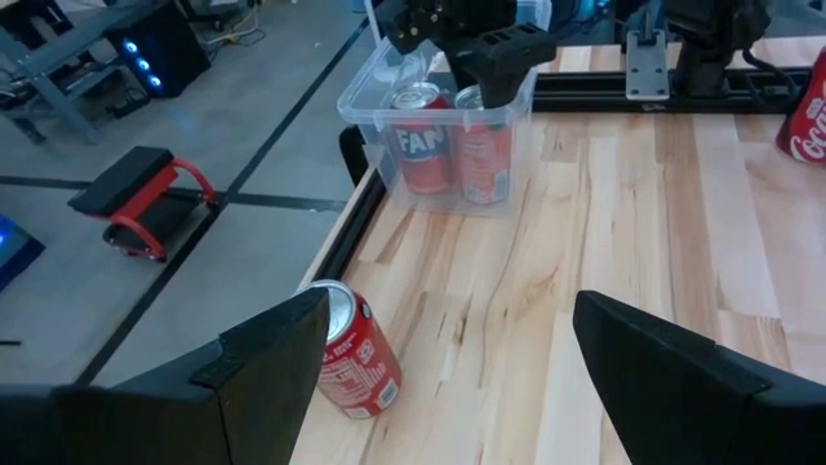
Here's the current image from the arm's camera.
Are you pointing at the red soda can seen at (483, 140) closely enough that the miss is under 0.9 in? No.
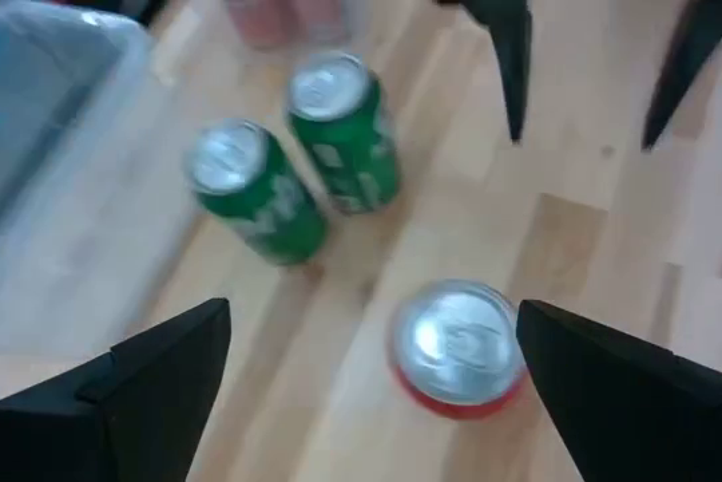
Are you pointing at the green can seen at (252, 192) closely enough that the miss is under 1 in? No.
